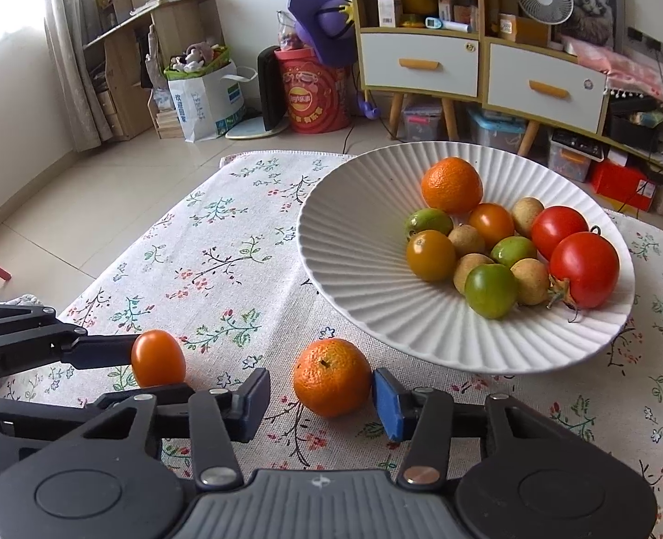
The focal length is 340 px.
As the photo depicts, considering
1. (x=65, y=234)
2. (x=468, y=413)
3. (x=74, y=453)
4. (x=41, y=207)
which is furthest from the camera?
(x=41, y=207)

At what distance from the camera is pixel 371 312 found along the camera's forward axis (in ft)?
0.494

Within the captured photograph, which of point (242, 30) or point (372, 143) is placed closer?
point (372, 143)

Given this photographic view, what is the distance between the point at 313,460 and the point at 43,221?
1.635 meters

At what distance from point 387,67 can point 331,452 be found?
1.064m

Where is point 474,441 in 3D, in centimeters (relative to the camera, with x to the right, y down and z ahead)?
(6.7, 7.7, 13.4)

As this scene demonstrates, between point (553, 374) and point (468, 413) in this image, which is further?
point (553, 374)

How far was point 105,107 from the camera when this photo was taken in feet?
5.027

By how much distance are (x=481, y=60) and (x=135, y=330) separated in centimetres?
102.9

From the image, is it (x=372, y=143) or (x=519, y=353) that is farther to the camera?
(x=372, y=143)

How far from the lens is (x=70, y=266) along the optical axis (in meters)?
0.840

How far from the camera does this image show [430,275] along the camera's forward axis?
0.614ft

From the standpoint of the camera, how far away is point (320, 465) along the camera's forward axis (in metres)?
0.137

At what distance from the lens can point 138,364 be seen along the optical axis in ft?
0.489

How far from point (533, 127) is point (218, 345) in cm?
107.2

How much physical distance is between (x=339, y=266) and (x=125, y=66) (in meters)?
2.101

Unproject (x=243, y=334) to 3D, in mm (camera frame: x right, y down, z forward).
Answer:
(-52, 38, 196)

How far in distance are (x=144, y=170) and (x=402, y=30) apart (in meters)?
1.132

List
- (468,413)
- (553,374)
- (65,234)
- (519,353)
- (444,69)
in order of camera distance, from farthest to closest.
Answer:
(65,234)
(444,69)
(553,374)
(519,353)
(468,413)

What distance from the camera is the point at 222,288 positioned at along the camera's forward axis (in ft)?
0.741

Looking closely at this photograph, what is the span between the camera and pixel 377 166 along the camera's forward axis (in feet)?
0.815

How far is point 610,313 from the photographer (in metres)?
0.128

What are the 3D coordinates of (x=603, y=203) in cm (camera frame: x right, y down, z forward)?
(83.5, -22.1, 79.8)
